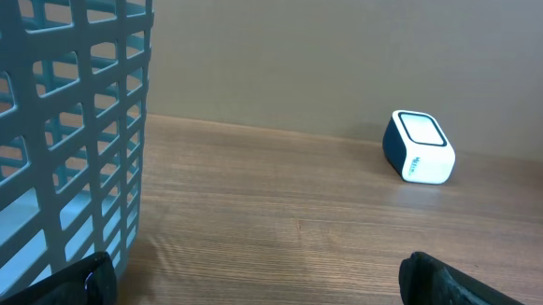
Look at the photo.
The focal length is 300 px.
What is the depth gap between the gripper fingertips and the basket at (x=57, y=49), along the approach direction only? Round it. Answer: roughly 5 cm
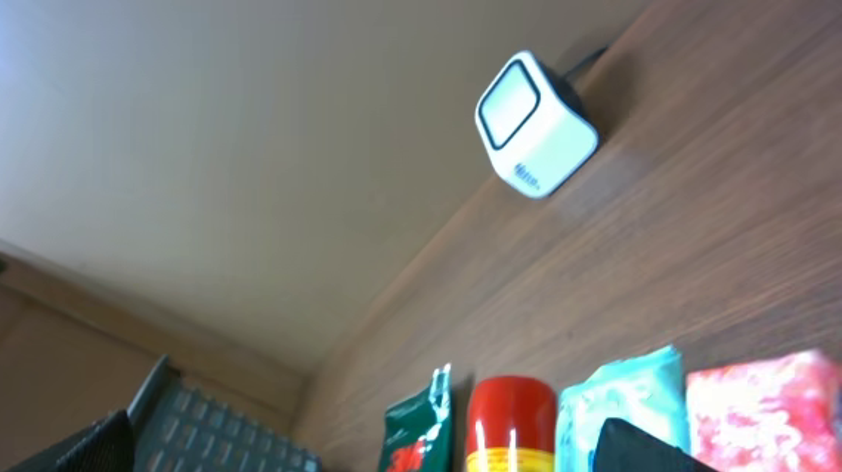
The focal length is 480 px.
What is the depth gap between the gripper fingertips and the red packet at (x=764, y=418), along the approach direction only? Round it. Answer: roughly 7 cm
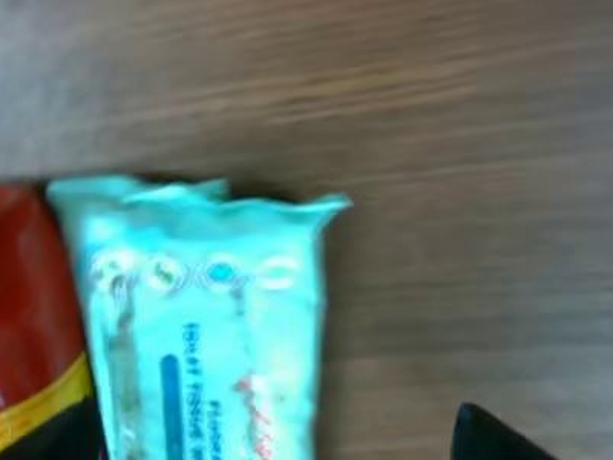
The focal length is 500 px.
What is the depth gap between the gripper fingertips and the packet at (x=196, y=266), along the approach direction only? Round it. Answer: roughly 5 cm
